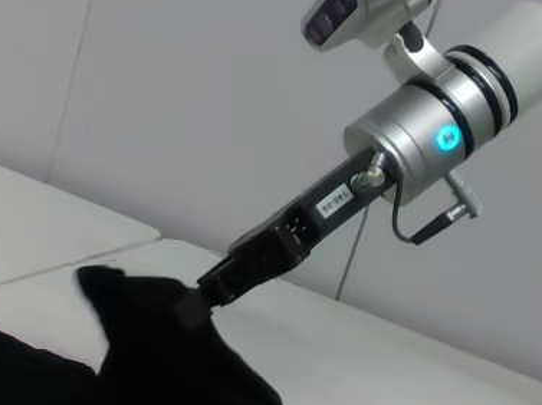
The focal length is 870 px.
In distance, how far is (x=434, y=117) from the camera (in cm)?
53.4

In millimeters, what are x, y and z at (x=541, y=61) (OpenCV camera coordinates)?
(162, -85, 549)

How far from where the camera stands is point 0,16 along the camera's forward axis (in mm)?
1037

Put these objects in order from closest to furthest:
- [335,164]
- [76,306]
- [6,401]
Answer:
[6,401] → [76,306] → [335,164]

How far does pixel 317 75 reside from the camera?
3.079ft

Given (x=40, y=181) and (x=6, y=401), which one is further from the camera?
(x=40, y=181)

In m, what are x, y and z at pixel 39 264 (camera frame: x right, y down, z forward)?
(-0.201, 0.055, 0.750)

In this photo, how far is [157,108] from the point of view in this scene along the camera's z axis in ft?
3.266

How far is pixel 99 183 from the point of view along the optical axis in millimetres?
1028

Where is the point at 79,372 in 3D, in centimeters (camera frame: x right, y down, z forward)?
(-12.2, 10.9, 55.2)

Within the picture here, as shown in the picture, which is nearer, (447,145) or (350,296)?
(447,145)

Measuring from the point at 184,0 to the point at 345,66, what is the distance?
0.644ft

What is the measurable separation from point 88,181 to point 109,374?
19.64 inches

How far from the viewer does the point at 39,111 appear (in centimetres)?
104.0

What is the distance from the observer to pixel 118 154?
40.03 inches

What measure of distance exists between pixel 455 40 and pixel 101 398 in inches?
21.42

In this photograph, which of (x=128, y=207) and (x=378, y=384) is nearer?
(x=378, y=384)

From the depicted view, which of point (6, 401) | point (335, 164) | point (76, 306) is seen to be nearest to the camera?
point (6, 401)

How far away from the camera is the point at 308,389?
0.664 metres

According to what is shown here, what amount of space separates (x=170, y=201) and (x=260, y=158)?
0.398 ft

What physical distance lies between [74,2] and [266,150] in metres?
0.289

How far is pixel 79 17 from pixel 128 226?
25.5 cm

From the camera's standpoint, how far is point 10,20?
3.393 feet
